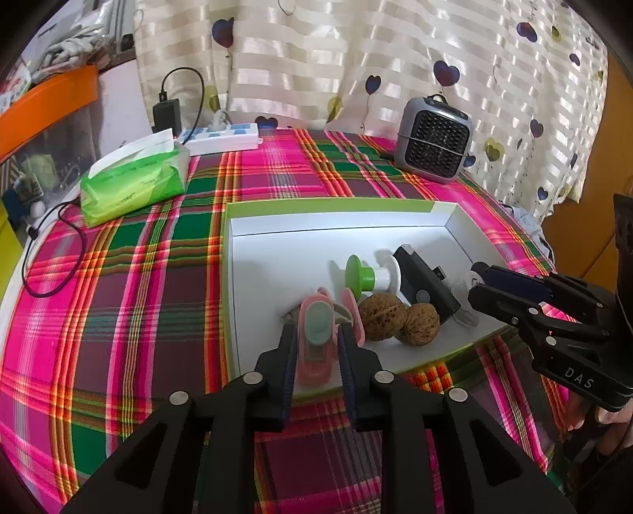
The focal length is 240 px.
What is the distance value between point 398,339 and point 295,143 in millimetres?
363

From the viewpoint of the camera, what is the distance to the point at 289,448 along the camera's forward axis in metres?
0.107

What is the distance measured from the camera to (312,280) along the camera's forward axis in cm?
18.6

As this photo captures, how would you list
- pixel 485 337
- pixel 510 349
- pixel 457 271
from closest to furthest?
pixel 485 337
pixel 510 349
pixel 457 271

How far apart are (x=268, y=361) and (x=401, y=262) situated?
0.436ft

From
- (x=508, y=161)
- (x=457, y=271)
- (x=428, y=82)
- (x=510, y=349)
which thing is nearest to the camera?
(x=510, y=349)

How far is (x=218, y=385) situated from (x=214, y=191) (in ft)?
0.694

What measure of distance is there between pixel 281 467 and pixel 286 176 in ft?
0.986

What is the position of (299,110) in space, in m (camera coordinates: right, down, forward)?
(-0.034, -0.314, 0.409)

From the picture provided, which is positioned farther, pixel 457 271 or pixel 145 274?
pixel 457 271

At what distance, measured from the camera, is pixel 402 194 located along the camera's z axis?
309mm

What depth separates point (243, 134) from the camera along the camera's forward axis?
1.069ft

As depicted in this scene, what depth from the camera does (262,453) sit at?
0.102 m

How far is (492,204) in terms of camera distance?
365 millimetres

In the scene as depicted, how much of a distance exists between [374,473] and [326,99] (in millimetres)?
542

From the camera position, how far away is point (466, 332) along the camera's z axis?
170 mm

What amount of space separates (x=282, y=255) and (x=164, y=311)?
104 mm

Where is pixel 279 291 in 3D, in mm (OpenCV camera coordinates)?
(-27, 17, 175)

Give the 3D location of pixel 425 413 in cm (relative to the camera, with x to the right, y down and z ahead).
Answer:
(3.5, 4.6, 6.2)

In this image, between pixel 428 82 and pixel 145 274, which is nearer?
pixel 145 274

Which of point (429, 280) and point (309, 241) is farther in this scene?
point (309, 241)

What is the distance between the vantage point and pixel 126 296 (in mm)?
150

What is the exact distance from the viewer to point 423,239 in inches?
9.46
